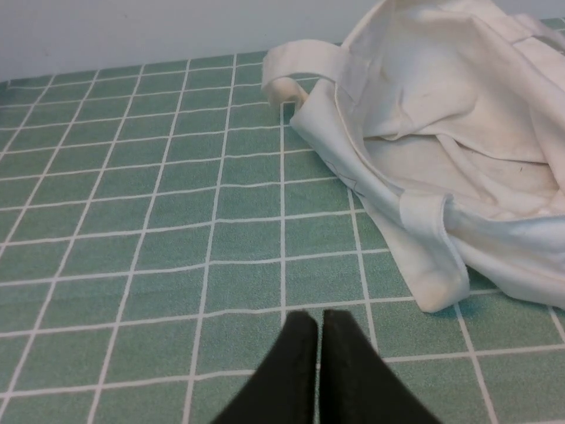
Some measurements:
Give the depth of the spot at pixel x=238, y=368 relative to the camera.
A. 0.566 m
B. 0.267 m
B
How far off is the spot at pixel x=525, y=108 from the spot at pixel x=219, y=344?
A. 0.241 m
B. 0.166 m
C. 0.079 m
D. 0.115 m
A
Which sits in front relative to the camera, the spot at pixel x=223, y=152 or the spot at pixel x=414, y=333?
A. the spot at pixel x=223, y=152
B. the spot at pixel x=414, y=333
B
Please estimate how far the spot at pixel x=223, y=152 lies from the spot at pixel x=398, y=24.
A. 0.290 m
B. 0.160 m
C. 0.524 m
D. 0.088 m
B
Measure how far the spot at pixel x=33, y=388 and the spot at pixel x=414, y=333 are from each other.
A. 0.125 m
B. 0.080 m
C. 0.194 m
C
